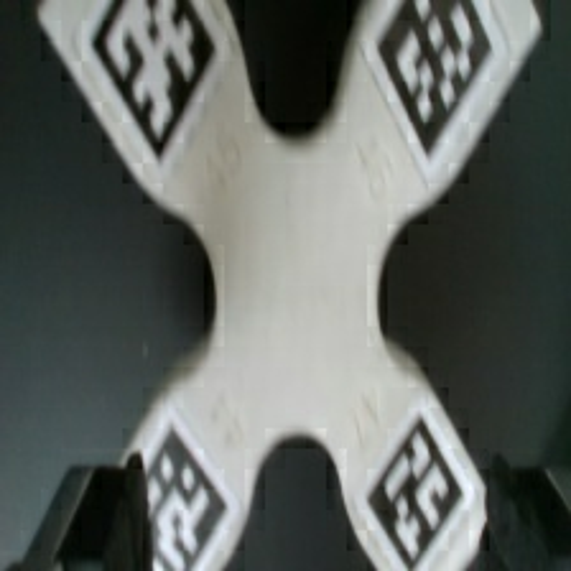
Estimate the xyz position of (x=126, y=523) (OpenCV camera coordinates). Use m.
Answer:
(-0.029, 0.024, 0.072)

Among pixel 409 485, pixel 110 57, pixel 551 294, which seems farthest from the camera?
pixel 551 294

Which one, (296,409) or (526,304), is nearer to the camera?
(296,409)

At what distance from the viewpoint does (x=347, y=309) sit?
0.10 metres

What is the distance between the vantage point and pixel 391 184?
9.6cm

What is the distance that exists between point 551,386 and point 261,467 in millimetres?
110

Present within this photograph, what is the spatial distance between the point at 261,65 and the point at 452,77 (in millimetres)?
59

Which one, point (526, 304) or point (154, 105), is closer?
point (154, 105)

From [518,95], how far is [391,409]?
78 mm

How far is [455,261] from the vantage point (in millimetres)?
142

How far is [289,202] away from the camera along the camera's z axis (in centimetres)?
9.5

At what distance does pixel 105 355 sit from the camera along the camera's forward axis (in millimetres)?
141

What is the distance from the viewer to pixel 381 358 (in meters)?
0.10

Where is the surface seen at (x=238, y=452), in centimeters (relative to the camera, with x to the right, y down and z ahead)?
(-1.3, 2.5, 10.4)

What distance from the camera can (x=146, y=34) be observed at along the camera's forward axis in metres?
0.09

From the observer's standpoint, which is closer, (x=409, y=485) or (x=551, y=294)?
(x=409, y=485)

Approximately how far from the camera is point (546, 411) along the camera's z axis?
0.15 metres

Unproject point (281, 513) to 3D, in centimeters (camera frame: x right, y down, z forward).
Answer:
(-0.3, 5.0, 15.4)

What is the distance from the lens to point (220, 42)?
89 millimetres

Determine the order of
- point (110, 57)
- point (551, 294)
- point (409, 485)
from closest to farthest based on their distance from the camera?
point (110, 57), point (409, 485), point (551, 294)

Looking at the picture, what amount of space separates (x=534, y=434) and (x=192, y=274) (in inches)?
5.20

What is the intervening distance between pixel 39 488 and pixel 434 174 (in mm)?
148
